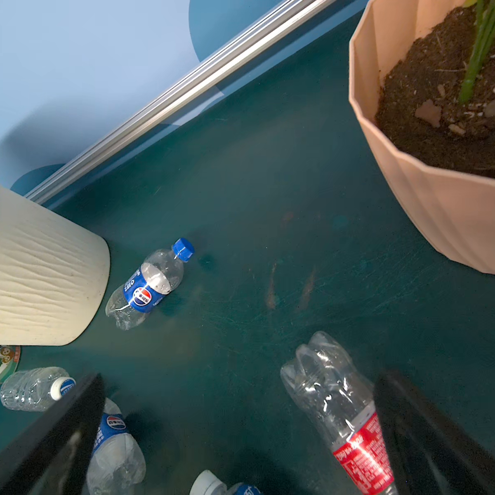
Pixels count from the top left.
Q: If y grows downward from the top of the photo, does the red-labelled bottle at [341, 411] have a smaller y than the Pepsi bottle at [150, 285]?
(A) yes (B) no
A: (B)
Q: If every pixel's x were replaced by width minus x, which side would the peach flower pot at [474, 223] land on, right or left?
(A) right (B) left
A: (B)
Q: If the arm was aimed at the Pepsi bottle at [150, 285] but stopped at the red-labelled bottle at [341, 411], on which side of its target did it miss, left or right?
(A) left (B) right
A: (B)
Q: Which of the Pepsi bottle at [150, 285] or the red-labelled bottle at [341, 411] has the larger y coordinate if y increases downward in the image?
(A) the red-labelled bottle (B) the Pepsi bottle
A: (A)
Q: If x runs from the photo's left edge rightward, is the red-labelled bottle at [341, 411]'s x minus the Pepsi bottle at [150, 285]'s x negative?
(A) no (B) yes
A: (A)
